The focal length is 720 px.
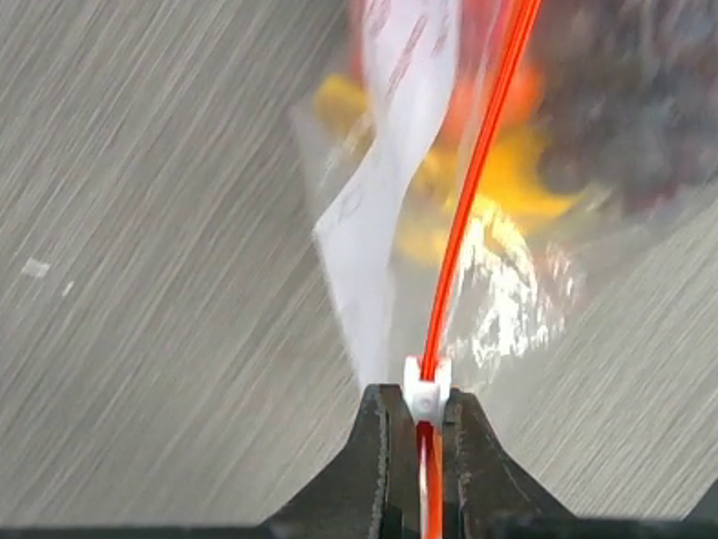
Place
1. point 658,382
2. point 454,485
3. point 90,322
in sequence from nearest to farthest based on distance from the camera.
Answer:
1. point 454,485
2. point 658,382
3. point 90,322

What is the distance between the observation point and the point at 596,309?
1.107 ft

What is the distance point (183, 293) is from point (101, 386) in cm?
6.3

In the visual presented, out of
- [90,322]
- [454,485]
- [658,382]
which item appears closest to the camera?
[454,485]

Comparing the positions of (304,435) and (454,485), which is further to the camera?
(304,435)

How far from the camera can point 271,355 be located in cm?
35.6

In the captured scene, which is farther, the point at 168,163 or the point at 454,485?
the point at 168,163

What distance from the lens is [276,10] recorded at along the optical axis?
1.127ft

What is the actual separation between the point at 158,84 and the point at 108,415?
162 mm

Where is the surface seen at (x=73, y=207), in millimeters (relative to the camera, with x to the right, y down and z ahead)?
(-134, -29, 361)

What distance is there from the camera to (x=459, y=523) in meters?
0.079

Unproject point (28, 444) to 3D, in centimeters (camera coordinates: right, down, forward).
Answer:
(-16.4, 8.8, 37.3)

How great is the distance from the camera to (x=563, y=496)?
0.346 meters

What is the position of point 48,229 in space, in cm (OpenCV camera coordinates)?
(-14.7, -1.9, 36.3)

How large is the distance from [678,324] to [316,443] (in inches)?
7.39

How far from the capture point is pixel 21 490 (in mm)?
375

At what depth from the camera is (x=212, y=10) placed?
0.347 metres

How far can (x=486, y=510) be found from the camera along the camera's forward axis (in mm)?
82

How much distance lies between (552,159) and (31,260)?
0.253m

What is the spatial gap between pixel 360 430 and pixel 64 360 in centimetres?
29.0

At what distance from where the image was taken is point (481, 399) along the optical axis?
1.137 feet

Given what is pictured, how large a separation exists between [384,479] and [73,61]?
12.55 inches

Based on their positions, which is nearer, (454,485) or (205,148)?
(454,485)
